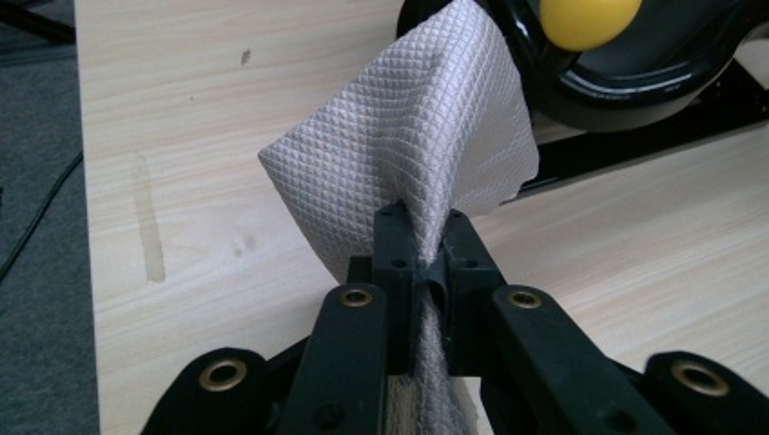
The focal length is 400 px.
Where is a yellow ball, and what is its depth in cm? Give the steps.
Position in the image: (583, 22)
Edge pixels: (543, 26), (626, 26)
Size in pixels = 626 − 543 = 83 px
Physical size ≈ 2.7 cm
Depth = focal length × physical size / size in pixels = 400 × 2.7 / 83 = 13.0 cm
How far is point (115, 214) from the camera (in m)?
0.227
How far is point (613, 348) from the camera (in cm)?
21.8
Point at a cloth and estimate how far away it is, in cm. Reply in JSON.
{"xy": [418, 140], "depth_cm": 9.4}
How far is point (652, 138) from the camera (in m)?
0.275
